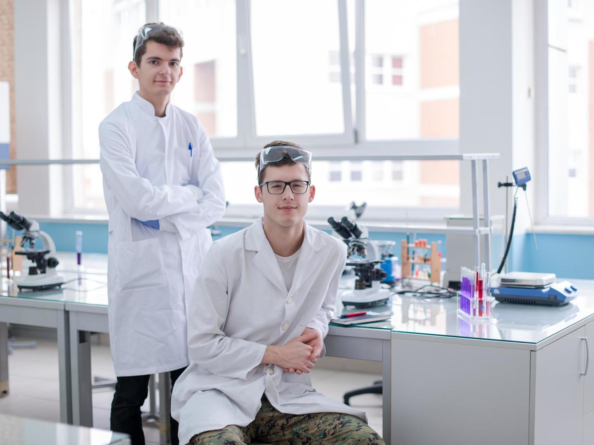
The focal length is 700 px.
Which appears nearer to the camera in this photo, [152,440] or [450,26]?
[152,440]

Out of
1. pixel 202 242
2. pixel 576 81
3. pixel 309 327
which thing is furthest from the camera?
pixel 576 81

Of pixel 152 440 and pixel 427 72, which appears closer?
pixel 152 440

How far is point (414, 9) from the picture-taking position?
4.31 m

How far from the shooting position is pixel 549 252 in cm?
382

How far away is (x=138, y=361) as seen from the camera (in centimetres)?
224

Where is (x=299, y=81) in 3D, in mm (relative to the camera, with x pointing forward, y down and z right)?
(4778, -963, 19)

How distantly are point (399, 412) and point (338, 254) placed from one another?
50 cm

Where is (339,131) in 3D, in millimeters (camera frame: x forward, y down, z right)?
(4645, -604, 285)

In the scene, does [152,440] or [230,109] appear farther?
[230,109]

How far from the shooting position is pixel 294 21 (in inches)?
186

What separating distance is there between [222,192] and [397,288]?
2.78ft

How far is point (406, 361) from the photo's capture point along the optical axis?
2.01 m

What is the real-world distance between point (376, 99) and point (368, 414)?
2.05 metres

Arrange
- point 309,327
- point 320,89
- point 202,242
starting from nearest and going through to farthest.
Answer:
point 309,327, point 202,242, point 320,89

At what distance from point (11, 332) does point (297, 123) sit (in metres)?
2.62

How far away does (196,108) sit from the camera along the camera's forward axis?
515 cm

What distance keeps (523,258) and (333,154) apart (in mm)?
1420

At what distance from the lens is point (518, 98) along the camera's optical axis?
150 inches

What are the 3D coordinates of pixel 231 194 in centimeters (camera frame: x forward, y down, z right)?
(505, -20, -47)

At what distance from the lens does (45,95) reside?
536 centimetres

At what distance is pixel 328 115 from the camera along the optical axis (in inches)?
184

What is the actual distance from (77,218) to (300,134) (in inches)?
71.6
